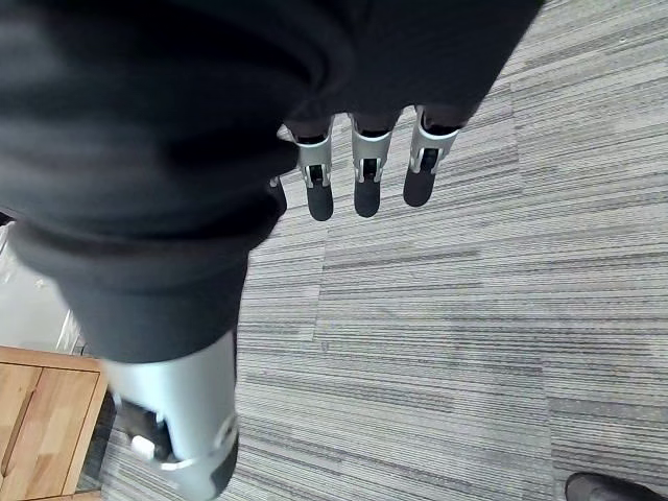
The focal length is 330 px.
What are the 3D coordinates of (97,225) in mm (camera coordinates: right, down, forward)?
(-34, -6, 51)

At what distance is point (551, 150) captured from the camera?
0.584 metres

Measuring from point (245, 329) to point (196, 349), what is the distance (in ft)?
2.805

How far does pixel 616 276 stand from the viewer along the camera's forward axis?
18.94 inches

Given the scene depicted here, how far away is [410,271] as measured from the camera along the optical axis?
0.663 meters

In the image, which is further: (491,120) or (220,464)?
(491,120)

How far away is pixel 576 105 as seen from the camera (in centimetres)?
58.3

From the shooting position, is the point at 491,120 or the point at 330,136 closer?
the point at 330,136

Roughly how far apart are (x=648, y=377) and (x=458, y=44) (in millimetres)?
577

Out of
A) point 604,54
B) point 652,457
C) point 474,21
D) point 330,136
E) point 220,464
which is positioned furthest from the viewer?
point 604,54

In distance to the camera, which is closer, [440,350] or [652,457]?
[652,457]

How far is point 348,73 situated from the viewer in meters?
0.067

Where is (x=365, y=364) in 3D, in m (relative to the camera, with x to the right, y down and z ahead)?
(0.095, 0.196, 0.657)

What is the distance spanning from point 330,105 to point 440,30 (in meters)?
0.031

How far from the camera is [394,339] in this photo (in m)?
0.638

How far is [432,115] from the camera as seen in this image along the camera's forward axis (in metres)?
0.119

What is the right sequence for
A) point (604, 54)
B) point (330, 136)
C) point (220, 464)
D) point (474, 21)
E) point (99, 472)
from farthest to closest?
point (99, 472)
point (604, 54)
point (330, 136)
point (220, 464)
point (474, 21)

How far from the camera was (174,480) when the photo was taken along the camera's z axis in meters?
0.085

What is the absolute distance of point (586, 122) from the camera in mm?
567

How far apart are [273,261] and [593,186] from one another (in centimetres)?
69.5

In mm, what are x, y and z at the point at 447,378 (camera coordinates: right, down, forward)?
(220, 191, 565)

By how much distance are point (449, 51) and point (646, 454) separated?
1.920 ft

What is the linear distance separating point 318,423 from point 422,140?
25.80 inches
